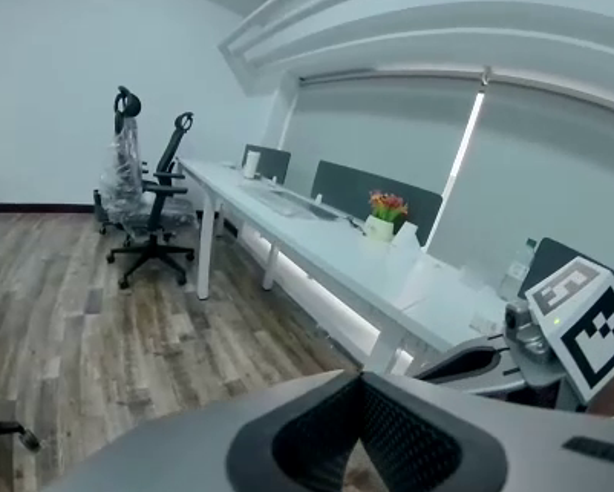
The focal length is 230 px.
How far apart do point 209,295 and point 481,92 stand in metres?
2.044

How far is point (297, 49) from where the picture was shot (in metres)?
1.831

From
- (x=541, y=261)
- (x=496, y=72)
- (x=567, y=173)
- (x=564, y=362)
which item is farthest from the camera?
(x=496, y=72)

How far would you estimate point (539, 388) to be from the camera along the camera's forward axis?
8.8 centimetres

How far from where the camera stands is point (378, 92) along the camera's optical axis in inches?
55.55

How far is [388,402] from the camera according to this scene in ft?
0.228

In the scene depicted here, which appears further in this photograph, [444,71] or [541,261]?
[444,71]

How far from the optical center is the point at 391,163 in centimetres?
133.4

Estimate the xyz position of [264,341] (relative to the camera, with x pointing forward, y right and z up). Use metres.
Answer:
(1.251, -0.252, -0.525)

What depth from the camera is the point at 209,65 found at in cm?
223.6

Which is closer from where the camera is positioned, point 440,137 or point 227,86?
point 440,137

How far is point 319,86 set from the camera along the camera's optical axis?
1.924 m

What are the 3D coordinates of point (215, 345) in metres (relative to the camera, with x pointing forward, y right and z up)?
(1.132, -0.487, -0.501)

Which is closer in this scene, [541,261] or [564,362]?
[564,362]

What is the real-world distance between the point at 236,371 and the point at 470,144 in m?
1.620

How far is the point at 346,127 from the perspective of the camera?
163.7 cm

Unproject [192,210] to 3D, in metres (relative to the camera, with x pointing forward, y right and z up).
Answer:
(1.560, -0.787, 0.241)

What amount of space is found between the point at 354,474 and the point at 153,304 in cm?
134.9

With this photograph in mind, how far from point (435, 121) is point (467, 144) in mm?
251

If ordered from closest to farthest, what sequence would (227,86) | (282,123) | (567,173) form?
1. (567,173)
2. (282,123)
3. (227,86)

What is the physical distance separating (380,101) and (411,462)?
70.05 inches

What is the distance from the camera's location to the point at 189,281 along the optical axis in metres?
1.625

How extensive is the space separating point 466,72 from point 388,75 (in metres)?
0.559
